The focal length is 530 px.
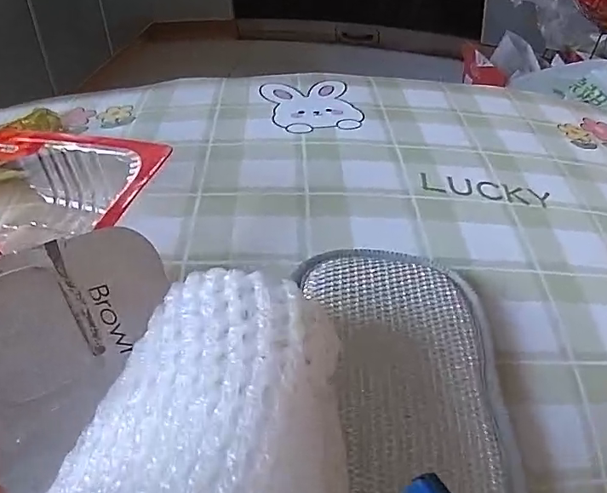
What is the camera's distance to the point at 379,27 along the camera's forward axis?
1.84 metres

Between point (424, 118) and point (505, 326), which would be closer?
point (505, 326)

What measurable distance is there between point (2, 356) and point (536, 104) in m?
0.48

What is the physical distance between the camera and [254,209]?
1.023 feet

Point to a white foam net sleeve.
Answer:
[202, 472]

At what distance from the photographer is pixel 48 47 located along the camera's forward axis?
1262 mm

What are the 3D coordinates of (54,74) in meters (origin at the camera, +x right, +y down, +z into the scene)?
(-0.671, -0.515, 1.313)

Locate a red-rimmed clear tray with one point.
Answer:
(58, 182)

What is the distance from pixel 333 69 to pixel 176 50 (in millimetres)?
585

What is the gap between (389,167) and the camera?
0.35 meters

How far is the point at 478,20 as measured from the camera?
173.7 cm

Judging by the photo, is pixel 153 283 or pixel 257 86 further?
pixel 257 86

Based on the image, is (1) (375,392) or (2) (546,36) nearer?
(1) (375,392)

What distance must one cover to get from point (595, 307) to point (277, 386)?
0.708 ft

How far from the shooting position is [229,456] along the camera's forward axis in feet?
0.36

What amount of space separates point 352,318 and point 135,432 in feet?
0.40

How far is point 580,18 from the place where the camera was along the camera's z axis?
117.3 centimetres

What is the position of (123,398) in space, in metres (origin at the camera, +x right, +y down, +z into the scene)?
(-0.050, 0.042, 0.136)

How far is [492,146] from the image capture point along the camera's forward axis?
0.38m
